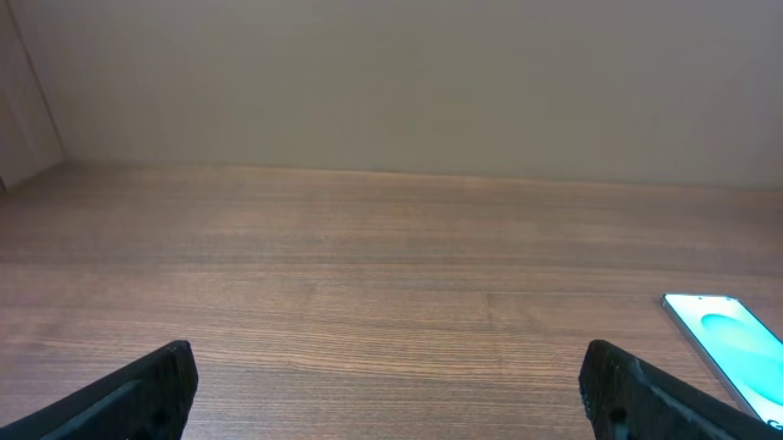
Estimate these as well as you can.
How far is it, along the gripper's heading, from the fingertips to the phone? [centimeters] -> 17.4 cm forward.
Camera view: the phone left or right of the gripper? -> Right, as far as I can tell.
